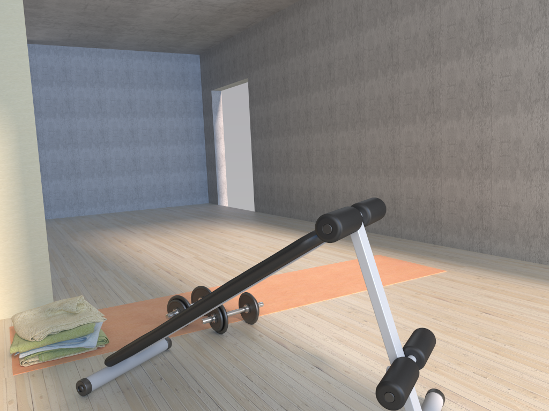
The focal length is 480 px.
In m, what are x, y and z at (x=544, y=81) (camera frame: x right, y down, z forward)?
(1.92, -0.88, 3.38)

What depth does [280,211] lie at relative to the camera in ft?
22.2

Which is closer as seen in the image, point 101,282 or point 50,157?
point 101,282

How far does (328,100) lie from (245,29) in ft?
7.75

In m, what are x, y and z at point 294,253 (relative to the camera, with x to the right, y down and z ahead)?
(0.06, 0.14, 1.41)

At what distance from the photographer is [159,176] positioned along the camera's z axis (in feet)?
28.2

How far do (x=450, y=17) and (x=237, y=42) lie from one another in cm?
409

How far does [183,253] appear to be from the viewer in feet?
14.8

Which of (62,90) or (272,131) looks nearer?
(272,131)

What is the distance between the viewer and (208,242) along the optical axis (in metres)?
5.04

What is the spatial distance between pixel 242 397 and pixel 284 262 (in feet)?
2.24

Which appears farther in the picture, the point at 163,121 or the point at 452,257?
the point at 163,121

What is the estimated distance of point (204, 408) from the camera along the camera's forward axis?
5.71ft

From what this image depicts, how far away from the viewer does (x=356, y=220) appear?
1.38 meters

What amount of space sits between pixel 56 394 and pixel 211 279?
171 cm

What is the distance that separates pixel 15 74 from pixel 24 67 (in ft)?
0.22

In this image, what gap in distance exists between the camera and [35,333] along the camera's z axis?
2152 millimetres

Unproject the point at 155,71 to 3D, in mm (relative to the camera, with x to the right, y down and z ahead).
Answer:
(-2109, -2374, 8404)

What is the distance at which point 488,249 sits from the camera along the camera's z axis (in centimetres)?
391

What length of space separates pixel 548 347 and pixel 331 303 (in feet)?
3.79

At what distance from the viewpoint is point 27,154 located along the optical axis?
2.85 meters

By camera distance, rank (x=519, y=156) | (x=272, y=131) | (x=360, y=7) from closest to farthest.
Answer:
1. (x=519, y=156)
2. (x=360, y=7)
3. (x=272, y=131)

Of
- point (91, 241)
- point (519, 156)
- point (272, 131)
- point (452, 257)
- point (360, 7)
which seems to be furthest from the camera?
point (272, 131)
